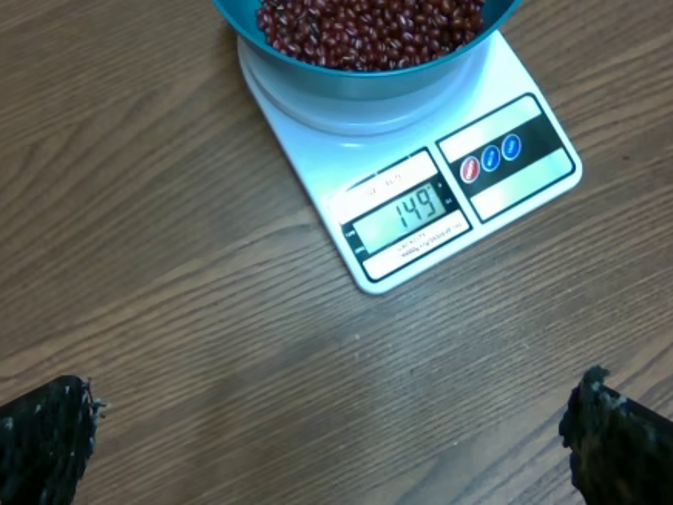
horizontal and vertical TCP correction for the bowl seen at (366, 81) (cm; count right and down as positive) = 1, -3
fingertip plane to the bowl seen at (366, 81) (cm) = 16
